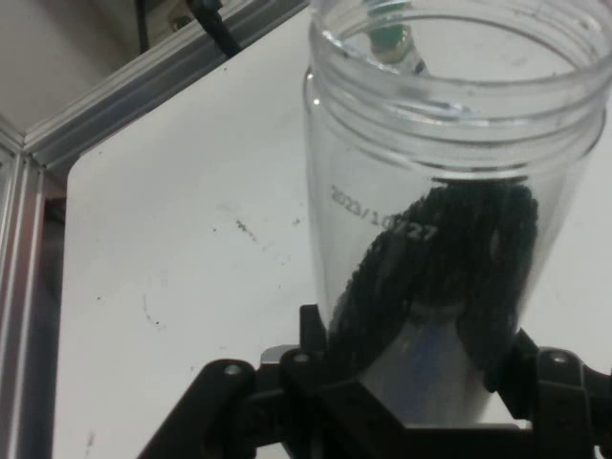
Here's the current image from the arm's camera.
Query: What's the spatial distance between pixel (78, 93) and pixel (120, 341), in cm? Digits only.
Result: 106.9
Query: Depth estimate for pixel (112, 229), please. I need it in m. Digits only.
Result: 0.639
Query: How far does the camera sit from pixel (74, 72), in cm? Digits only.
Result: 147.4
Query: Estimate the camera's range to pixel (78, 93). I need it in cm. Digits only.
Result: 142.7
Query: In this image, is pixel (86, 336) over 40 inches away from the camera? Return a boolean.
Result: False
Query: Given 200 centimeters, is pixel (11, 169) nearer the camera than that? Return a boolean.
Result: True
